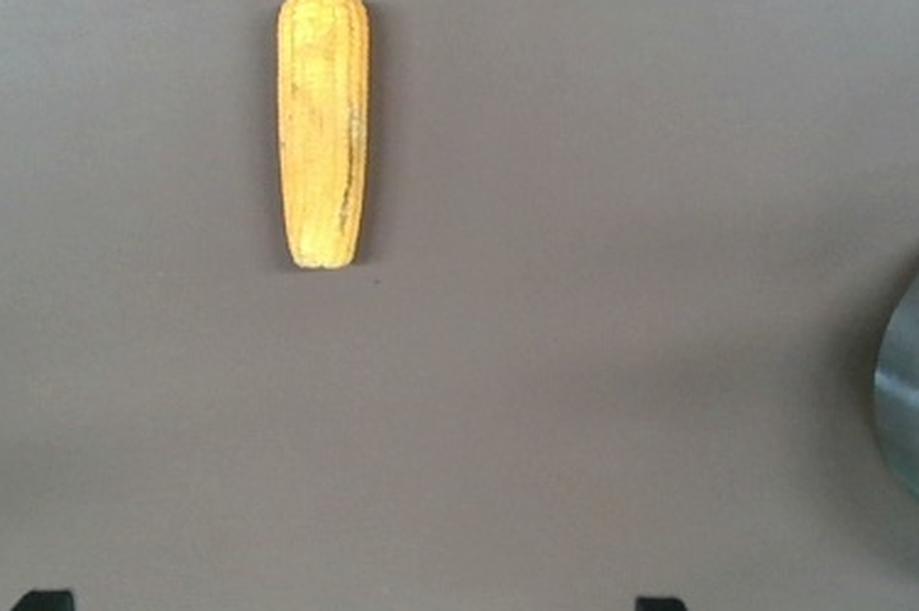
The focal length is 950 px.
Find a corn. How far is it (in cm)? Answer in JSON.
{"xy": [326, 32], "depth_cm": 50.4}
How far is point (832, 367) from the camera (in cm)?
59.6
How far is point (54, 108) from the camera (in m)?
0.555
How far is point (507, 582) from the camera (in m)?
0.625
